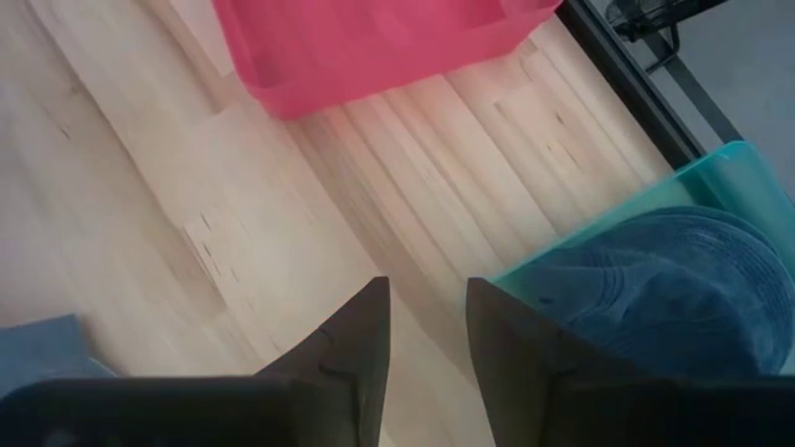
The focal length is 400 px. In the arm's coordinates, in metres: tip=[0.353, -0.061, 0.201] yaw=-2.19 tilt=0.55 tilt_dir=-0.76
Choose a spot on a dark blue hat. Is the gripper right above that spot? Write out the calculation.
Dark blue hat: at (657, 286)
Spot straight below the gripper: (386, 298)
Error right in the image ≈ 0.171 m
Error up in the image ≈ 0.008 m
Image right, in the arm's axes = (cos(yaw), sin(yaw)) = (cos(-2.19), sin(-2.19)) = (-0.580, -0.814)
Image up, in the arm's axes = (-sin(yaw), cos(yaw)) = (0.814, -0.580)
Move = error right × image right + error up × image up = 0.171 × (-0.580, -0.814) + 0.008 × (0.814, -0.580) = (-0.093, -0.144) m
Target = tip + move = (0.353, -0.061) + (-0.093, -0.144) = (0.260, -0.205) m
Length of the move = √((-0.093)² + (-0.144)²) = 0.171 m
Lined up (within 0.02 m)? 0.171 ≥ 0.02, so no
